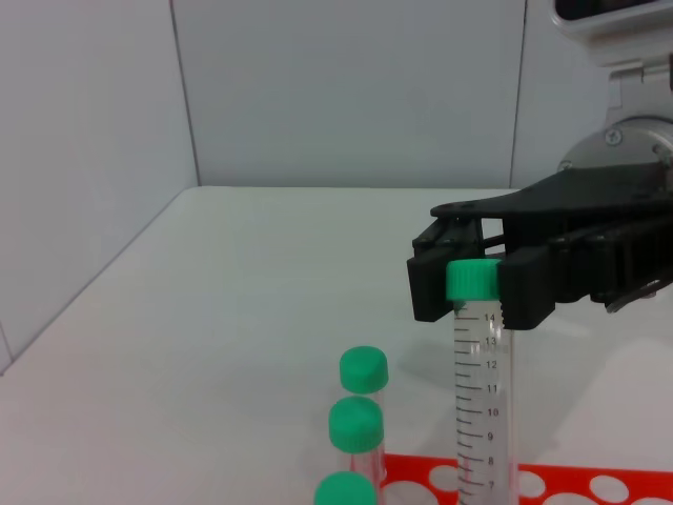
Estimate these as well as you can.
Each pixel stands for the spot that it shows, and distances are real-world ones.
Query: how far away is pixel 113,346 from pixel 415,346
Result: Around 230 millimeters.
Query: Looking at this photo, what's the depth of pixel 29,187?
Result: Estimated at 482 millimeters.
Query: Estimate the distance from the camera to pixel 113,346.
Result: Somewhere near 491 millimeters.
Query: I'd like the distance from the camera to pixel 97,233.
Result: Somewhere near 580 millimeters.
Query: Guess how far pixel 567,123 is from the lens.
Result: Around 720 millimeters.
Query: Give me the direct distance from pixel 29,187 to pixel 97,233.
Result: I'd say 103 millimeters.
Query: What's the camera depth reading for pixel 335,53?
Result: It's roughly 710 millimeters from the lens.
